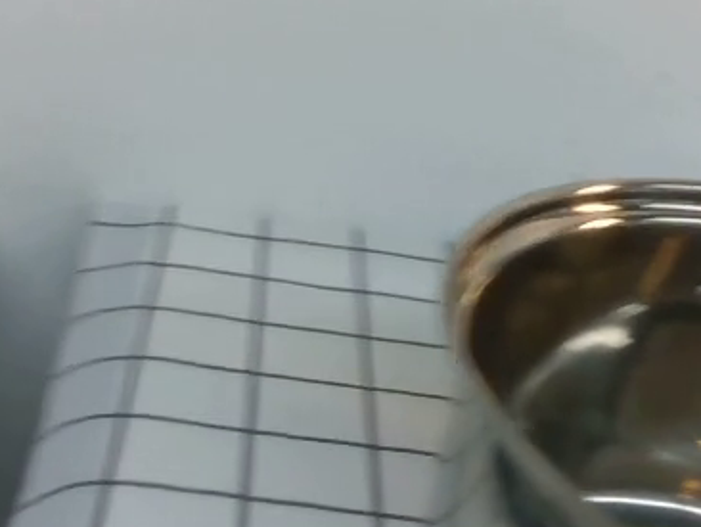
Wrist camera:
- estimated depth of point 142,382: 48 cm
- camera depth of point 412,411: 49 cm
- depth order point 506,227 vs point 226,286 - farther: Point 226,286
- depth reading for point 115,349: 50 cm
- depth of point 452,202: 63 cm
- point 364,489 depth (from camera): 44 cm
